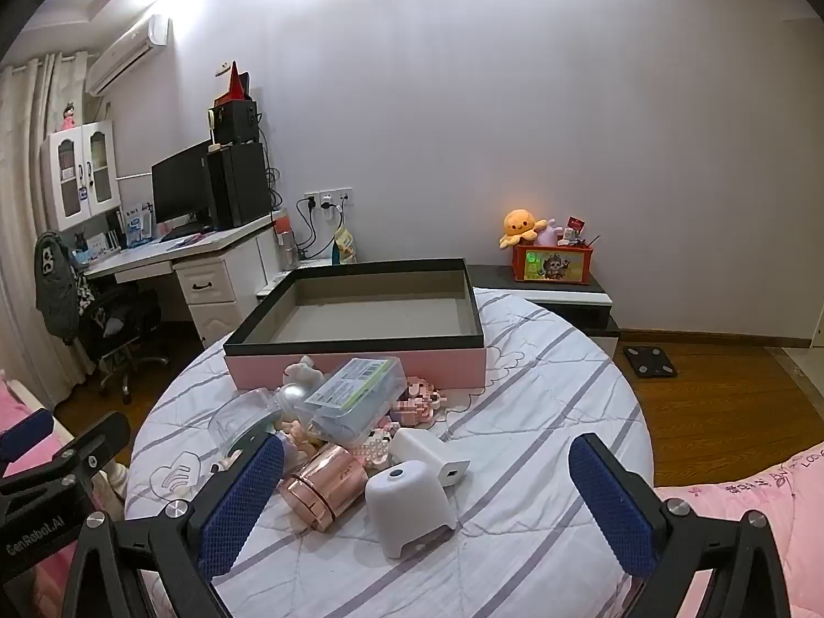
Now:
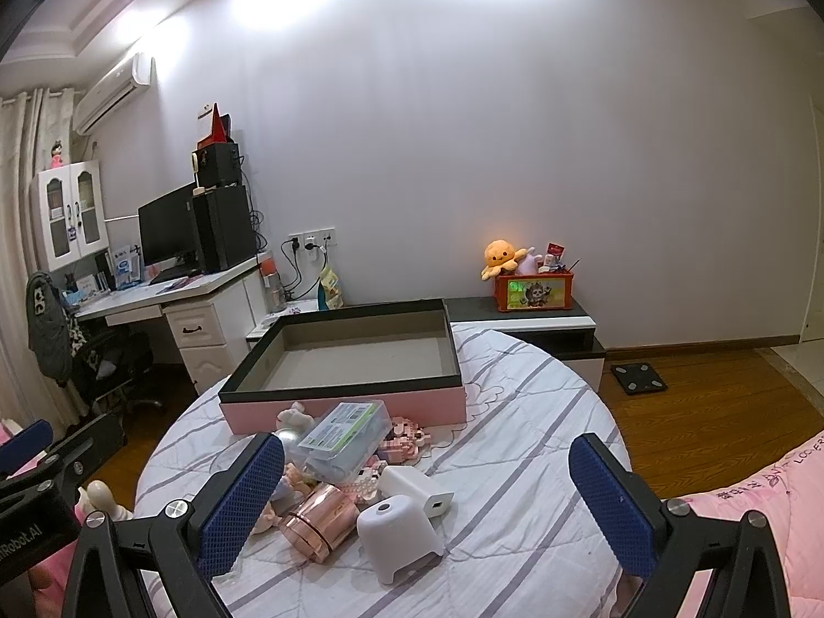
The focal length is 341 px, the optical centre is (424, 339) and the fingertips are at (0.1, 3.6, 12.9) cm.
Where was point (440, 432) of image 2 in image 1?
[457, 395]
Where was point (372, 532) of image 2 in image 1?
[380, 501]
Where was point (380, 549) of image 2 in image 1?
[387, 520]
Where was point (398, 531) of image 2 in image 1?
[408, 501]
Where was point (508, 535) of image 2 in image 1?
[525, 511]
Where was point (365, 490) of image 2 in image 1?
[375, 453]
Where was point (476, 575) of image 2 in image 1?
[489, 553]
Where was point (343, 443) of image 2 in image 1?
[354, 401]
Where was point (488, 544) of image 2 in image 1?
[504, 520]
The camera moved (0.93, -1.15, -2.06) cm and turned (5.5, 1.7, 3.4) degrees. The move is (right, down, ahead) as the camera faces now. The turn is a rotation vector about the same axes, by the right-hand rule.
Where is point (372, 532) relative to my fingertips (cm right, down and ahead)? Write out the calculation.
In image 1: (380, 501)
Lens distortion: too large to triangulate
Depth ≈ 19.8 cm
Right of the camera ≈ -3.4 cm
Down from the camera ≈ 12.8 cm
Offset = (right, down, depth) - fingertips = (-3.4, 12.8, 19.8) - (0.1, 3.6, 12.9) = (-3.5, 9.2, 6.9) cm
Between the fingers? no
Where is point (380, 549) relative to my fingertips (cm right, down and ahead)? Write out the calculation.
In image 1: (387, 520)
Lens distortion: too large to triangulate
Depth ≈ 19.6 cm
Right of the camera ≈ -3.0 cm
Down from the camera ≈ 14.0 cm
Offset = (right, down, depth) - fingertips = (-3.0, 14.0, 19.6) - (0.1, 3.6, 12.9) = (-3.1, 10.4, 6.7) cm
Between the fingers? no
